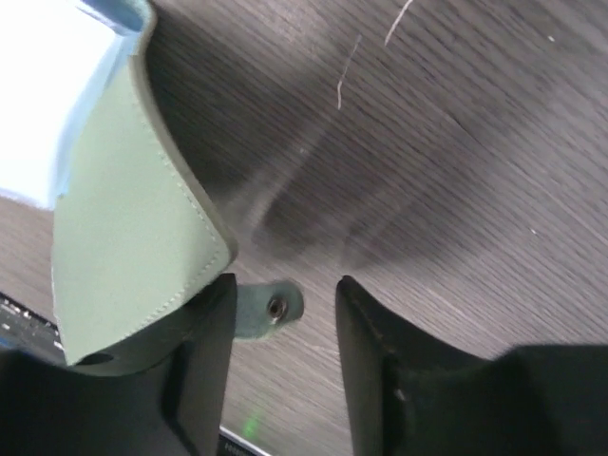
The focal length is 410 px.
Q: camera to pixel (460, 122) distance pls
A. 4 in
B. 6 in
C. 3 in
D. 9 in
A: A
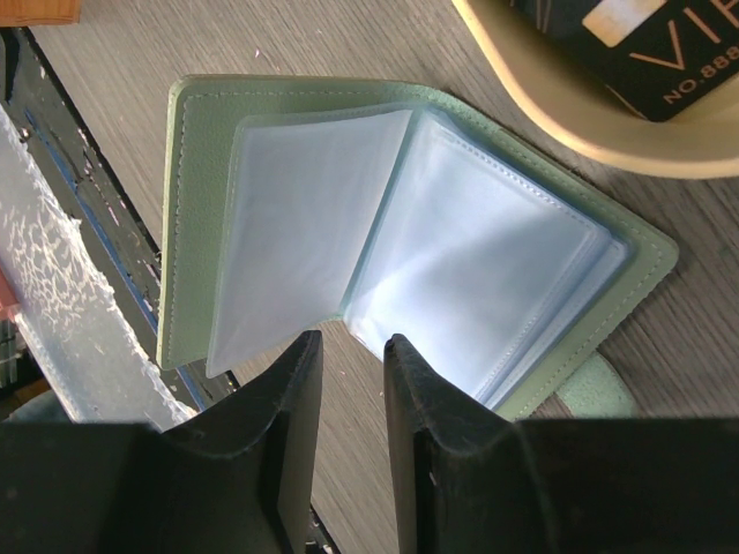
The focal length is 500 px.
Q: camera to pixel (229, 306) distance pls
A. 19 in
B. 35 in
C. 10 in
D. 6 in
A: D
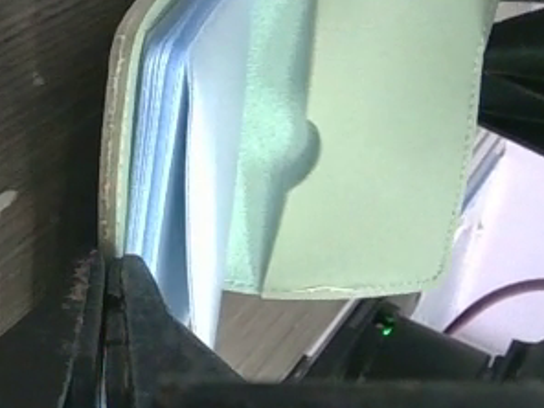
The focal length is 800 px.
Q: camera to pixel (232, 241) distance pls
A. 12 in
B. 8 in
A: B
